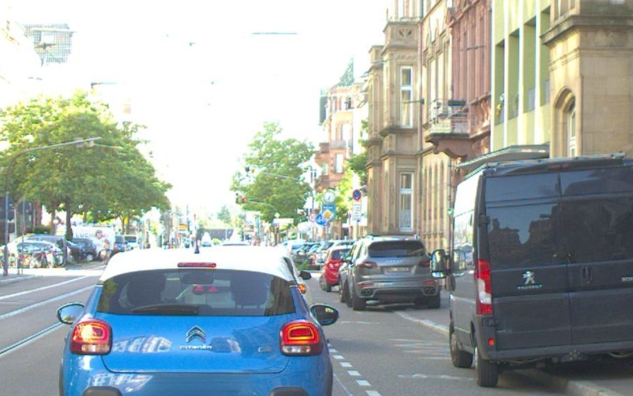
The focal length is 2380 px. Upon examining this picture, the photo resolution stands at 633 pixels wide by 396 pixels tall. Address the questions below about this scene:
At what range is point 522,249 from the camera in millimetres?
26111

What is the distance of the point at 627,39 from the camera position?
3911cm

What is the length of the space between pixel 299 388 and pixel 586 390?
12844mm

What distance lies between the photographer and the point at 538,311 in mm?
26012

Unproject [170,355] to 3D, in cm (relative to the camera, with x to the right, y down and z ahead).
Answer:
(-87, 93, 1404)

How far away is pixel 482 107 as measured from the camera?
221 ft

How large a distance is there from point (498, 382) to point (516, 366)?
449 millimetres

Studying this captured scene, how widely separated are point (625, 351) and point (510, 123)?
34.0 metres

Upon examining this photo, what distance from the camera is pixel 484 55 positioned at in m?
69.0

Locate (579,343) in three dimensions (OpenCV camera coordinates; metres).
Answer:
(2.88, 1.59, 26.05)

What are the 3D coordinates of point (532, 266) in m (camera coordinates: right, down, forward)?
(2.36, 0.75, 26.05)

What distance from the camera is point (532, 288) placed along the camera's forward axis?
26.1 metres

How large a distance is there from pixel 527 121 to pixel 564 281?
30876mm

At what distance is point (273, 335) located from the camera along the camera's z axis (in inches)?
557

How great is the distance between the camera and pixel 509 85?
62427 millimetres

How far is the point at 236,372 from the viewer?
46.0 ft

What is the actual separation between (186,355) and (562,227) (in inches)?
497

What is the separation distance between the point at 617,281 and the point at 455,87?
52.5 meters
